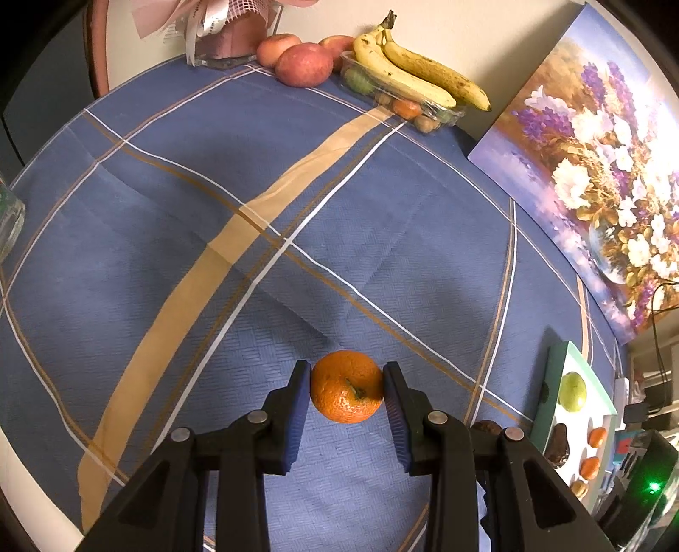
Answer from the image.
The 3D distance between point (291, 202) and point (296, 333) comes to 10.3 centimetres.
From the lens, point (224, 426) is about 13.1 centimetres away.
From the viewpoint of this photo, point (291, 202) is 19.3 centimetres away.
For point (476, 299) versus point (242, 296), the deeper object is point (476, 299).
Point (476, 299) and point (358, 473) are 17.7 centimetres apart.
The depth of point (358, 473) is 14.4 centimetres.
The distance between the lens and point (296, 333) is 16.3 centimetres.
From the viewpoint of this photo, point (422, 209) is 23.4 centimetres away.
